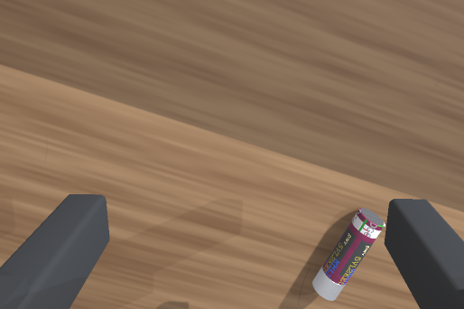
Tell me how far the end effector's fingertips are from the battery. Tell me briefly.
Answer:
roughly 8.2 cm
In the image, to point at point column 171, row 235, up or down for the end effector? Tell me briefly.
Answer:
Down, as the camera sees it.
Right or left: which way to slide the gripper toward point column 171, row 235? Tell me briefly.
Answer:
That's left.
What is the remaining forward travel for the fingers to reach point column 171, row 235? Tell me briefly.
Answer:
Around 5.4 cm to go.
